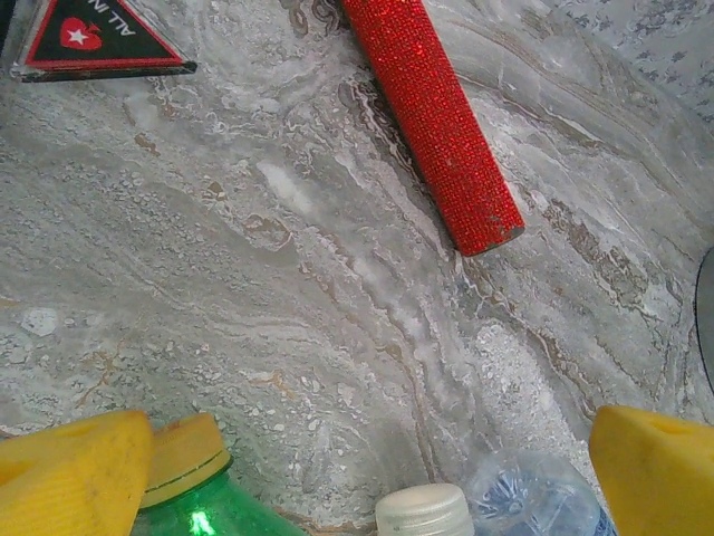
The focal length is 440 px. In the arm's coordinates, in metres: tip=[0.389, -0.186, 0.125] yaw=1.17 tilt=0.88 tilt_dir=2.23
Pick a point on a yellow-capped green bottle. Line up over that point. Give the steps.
Yellow-capped green bottle: at (192, 499)
Where the gripper would land: (239, 417)
Offset right in the picture ≈ -0.022 m
Offset up in the picture ≈ -0.021 m
Picture right, in the arm's axes = (cos(yaw), sin(yaw)) = (cos(1.17), sin(1.17)) = (0.390, 0.921)
Picture up, in the arm's axes = (-sin(yaw), cos(yaw)) = (-0.921, 0.390)
Move = offset right × picture right + offset up × picture up = -0.022 × (0.390, 0.921) + (-0.021) × (-0.921, 0.390) = (0.011, -0.028) m
Target = tip + move = (0.389, -0.186) + (0.011, -0.028) = (0.400, -0.214) m
Length of the move = √(0.011² + (-0.028)²) = 0.030 m
Lined up before the move (within 0.02 m)? 0.030 ≥ 0.02, so no
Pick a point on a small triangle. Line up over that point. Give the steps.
Small triangle: at (95, 36)
Where the gripper would land: (239, 417)
Offset right in the picture ≈ -0.075 m
Offset up in the picture ≈ 0.152 m
Picture right, in the arm's axes = (cos(yaw), sin(yaw)) = (cos(1.17), sin(1.17)) = (0.390, 0.921)
Picture up, in the arm's axes = (-sin(yaw), cos(yaw)) = (-0.921, 0.390)
Move = offset right × picture right + offset up × picture up = -0.075 × (0.390, 0.921) + 0.152 × (-0.921, 0.390) = (-0.169, -0.010) m
Target = tip + move = (0.389, -0.186) + (-0.169, -0.010) = (0.220, -0.196) m
Length of the move = √((-0.169)² + (-0.010)²) = 0.169 m
Lined up before the move (within 0.02 m)? 0.169 ≥ 0.02, so no
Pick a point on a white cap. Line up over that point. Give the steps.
White cap: at (432, 508)
Where the gripper would land: (239, 417)
Offset right in the picture ≈ 0.073 m
Offset up in the picture ≈ -0.035 m
Picture right, in the arm's axes = (cos(yaw), sin(yaw)) = (cos(1.17), sin(1.17)) = (0.390, 0.921)
Picture up, in the arm's axes = (-sin(yaw), cos(yaw)) = (-0.921, 0.390)
Move = offset right × picture right + offset up × picture up = 0.073 × (0.390, 0.921) + (-0.035) × (-0.921, 0.390) = (0.061, 0.054) m
Target = tip + move = (0.389, -0.186) + (0.061, 0.054) = (0.450, -0.132) m
Length of the move = √(0.061² + 0.054²) = 0.081 m
Lined up before the move (within 0.02 m)? 0.081 ≥ 0.02, so no
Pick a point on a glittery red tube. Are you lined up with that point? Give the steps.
Glittery red tube: at (415, 73)
Where the gripper would land: (239, 417)
Offset right in the picture ≈ 0.067 m
Offset up in the picture ≈ 0.172 m
Picture right, in the arm's axes = (cos(yaw), sin(yaw)) = (cos(1.17), sin(1.17)) = (0.390, 0.921)
Picture up, in the arm's axes = (-sin(yaw), cos(yaw)) = (-0.921, 0.390)
Move = offset right × picture right + offset up × picture up = 0.067 × (0.390, 0.921) + 0.172 × (-0.921, 0.390) = (-0.132, 0.129) m
Target = tip + move = (0.389, -0.186) + (-0.132, 0.129) = (0.257, -0.057) m
Length of the move = √((-0.132)² + 0.129²) = 0.185 m
Lined up (within 0.02 m)? 0.185 ≥ 0.02, so no
